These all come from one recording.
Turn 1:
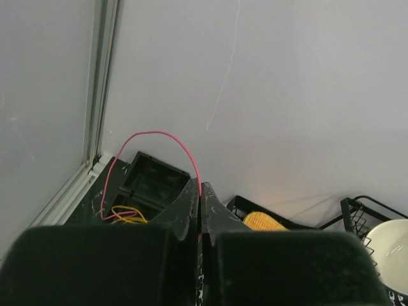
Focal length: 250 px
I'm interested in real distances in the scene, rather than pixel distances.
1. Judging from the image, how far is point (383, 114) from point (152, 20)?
0.422 m
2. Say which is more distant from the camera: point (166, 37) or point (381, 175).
Point (381, 175)
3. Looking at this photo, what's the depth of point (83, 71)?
0.444 m
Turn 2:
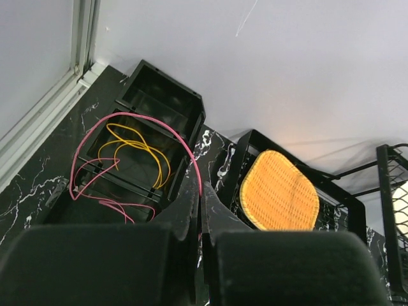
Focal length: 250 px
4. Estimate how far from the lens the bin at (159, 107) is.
0.559 m
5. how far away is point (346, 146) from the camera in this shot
0.533 m
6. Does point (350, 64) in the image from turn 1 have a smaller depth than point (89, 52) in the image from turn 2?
Yep
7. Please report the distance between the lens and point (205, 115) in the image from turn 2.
0.573 m
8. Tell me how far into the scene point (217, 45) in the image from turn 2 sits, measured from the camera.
0.429 m
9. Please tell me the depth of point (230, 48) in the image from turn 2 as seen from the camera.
0.426 m
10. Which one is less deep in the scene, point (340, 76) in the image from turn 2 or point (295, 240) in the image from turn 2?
Point (295, 240) in the image from turn 2
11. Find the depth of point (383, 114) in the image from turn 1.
0.424 m
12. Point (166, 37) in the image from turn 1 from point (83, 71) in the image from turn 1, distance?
0.164 m
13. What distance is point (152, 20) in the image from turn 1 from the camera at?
0.405 m
